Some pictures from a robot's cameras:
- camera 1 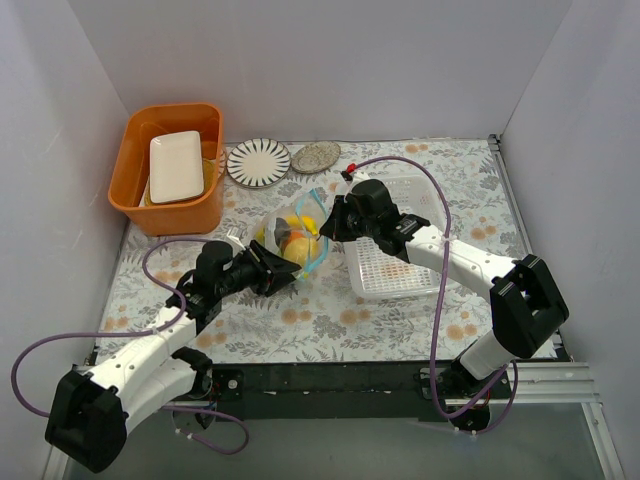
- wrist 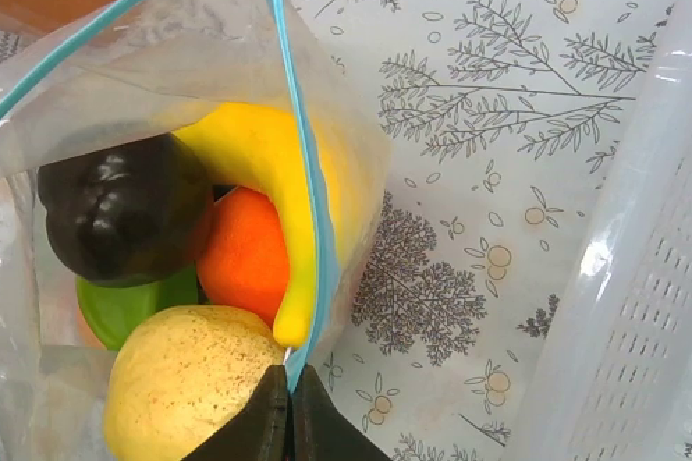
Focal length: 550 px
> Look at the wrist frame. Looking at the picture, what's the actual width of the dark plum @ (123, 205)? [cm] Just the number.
6.1
